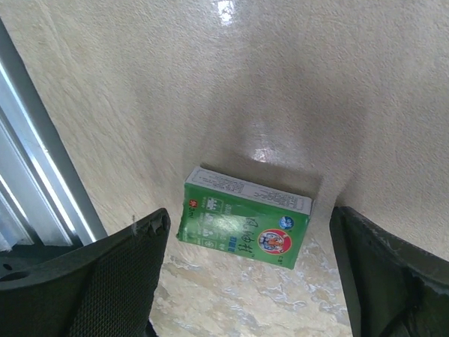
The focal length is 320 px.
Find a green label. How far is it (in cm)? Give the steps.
Location: (234, 224)
Edges: (183, 204), (303, 234)
Span in the image = √((303 - 183)² + (234 - 204)²) = 124 px
Physical span ≈ 5.5 cm
Distance from the camera = focal length · physical span / span in the image = 320 · 5.5 / 124 = 14.2 cm
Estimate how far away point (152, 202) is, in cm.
17.3
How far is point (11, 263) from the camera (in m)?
0.21
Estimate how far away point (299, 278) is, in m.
0.18
